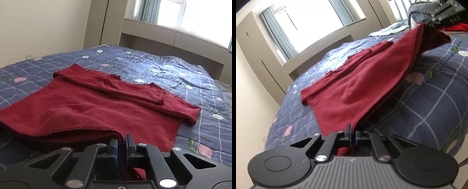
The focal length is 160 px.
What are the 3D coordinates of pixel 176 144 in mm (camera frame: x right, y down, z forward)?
(135, 111, 322)

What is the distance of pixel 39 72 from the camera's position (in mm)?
575

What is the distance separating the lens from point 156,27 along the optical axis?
1804 mm

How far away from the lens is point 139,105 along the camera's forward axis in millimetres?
446

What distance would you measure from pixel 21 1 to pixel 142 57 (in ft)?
4.077

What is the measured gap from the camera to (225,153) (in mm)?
308

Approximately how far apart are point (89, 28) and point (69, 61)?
62.38 inches

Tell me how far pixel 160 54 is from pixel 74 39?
120.8cm

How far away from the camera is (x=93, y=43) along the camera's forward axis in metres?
2.197

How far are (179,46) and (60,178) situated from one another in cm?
197.4

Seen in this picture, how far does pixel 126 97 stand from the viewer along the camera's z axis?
47.1 cm

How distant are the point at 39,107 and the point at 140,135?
0.243 metres

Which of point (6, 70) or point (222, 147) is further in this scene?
point (6, 70)

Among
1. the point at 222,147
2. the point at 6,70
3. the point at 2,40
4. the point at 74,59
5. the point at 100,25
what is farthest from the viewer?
the point at 100,25

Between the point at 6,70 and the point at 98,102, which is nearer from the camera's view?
the point at 98,102

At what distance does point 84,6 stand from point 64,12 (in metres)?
0.396

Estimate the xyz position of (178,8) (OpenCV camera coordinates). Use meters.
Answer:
(0.973, -1.372, 2.119)

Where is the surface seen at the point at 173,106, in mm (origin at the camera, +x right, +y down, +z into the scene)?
(172, 36, 456)

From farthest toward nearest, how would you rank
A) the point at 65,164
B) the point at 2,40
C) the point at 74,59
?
the point at 2,40
the point at 74,59
the point at 65,164

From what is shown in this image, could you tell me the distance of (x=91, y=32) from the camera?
2.147m

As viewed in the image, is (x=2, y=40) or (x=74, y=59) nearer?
(x=74, y=59)

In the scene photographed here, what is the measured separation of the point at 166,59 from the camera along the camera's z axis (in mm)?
1334

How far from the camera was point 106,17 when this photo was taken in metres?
1.998
